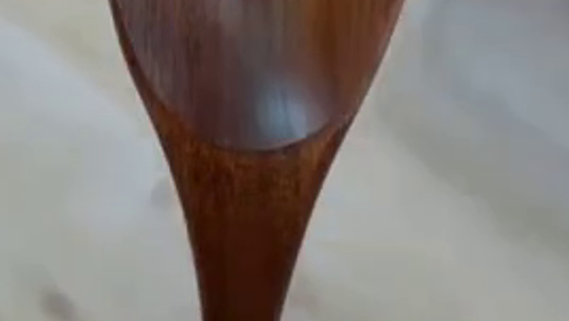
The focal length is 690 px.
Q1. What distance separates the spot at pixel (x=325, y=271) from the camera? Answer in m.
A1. 0.241 m

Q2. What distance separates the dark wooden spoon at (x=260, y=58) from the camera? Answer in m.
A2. 0.091 m

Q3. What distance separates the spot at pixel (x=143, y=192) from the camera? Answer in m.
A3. 0.251 m

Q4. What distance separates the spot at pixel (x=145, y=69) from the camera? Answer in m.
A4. 0.090 m

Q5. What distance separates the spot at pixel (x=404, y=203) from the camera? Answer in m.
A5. 0.249 m

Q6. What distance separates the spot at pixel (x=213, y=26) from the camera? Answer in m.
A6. 0.089 m

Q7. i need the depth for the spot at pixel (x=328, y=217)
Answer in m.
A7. 0.247 m

